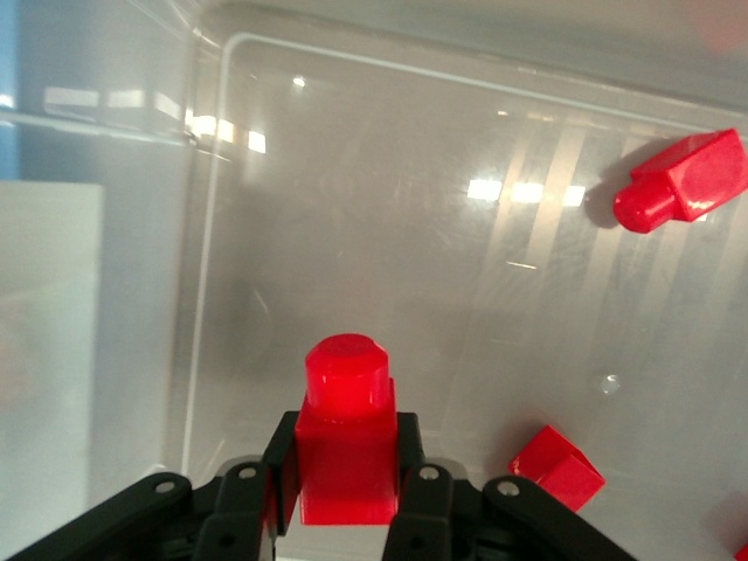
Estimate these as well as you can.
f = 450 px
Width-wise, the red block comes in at 31mm.
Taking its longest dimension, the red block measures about 60mm.
